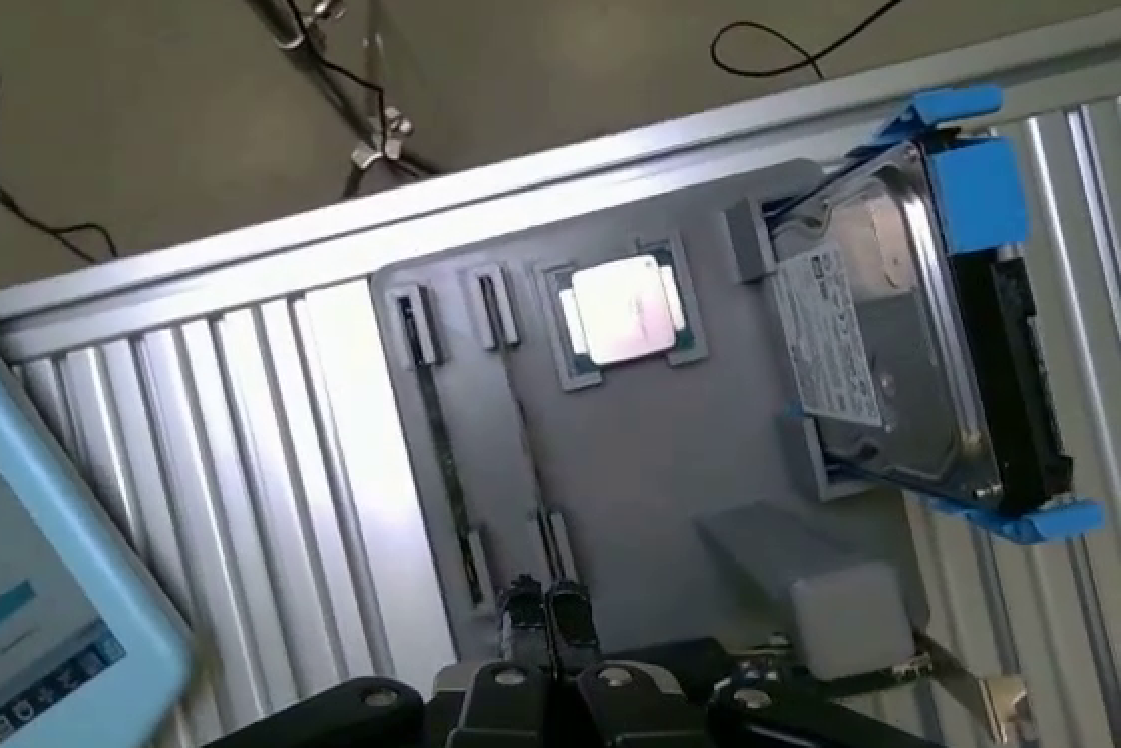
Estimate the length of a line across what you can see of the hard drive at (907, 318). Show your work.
True span ≈ 9.9 cm
Edge pixels: (869, 162), (953, 500)
Span in the image = sqrt((953 - 869)^2 + (500 - 162)^2) = 348 px
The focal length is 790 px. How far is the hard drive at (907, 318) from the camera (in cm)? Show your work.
Depth = focal length * true span / span in the image = 790 * 9.9 / 348 = 22.5 cm
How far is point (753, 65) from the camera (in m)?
1.195
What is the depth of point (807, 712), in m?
0.098
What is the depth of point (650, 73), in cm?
120.4
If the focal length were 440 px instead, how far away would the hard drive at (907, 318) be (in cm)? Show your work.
Depth = focal length * true span / span in the image = 440 * 9.9 / 348 = 12.5 cm
